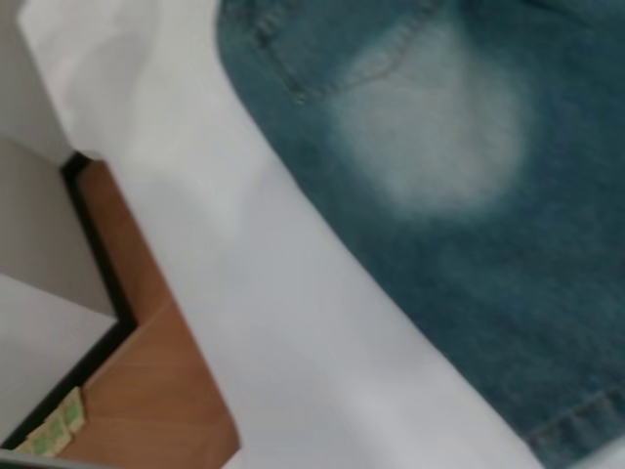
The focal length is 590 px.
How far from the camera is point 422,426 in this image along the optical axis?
242 mm

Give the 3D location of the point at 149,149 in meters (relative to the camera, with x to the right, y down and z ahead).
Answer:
(-0.125, -0.065, 0.440)

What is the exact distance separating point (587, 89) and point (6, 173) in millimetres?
1504

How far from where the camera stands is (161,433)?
1214 millimetres

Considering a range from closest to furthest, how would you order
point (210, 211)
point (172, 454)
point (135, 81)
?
point (210, 211)
point (135, 81)
point (172, 454)

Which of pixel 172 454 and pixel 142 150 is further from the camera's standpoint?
pixel 172 454

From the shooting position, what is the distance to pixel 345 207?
12.33 inches

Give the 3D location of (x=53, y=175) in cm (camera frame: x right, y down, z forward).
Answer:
(-73.6, -16.8, 165.1)

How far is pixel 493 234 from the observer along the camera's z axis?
0.856 feet

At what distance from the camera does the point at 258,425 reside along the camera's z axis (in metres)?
0.285

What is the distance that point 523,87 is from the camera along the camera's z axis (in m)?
0.286

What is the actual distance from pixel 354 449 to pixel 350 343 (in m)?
0.047

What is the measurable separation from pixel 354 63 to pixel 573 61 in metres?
0.124

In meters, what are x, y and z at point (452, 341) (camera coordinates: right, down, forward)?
(0.056, 0.044, 0.250)

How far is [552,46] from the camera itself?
0.287 m

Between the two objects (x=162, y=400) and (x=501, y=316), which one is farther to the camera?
(x=162, y=400)

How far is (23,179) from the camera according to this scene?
1514 millimetres

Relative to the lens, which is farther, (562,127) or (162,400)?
(162,400)

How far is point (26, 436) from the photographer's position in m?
1.428

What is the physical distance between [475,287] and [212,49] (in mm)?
297

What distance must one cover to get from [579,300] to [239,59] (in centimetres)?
27.8

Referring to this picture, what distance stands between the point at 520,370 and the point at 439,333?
3.7cm

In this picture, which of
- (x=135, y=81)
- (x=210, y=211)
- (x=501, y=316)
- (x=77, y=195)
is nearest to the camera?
(x=501, y=316)
